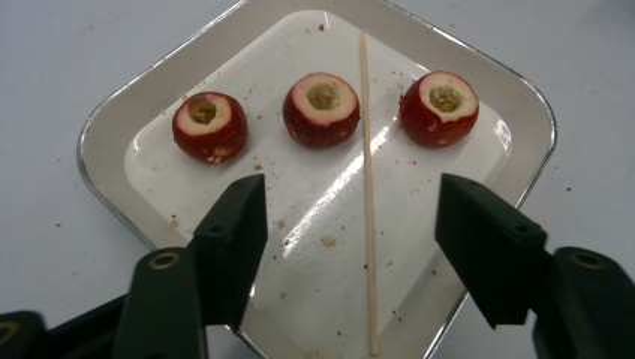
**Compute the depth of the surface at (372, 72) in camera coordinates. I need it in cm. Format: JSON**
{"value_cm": 16.0}

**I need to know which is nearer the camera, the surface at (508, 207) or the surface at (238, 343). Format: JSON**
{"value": "surface at (508, 207)"}

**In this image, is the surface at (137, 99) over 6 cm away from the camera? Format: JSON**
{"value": true}

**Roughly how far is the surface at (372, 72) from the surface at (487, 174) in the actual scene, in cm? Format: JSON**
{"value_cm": 7.2}

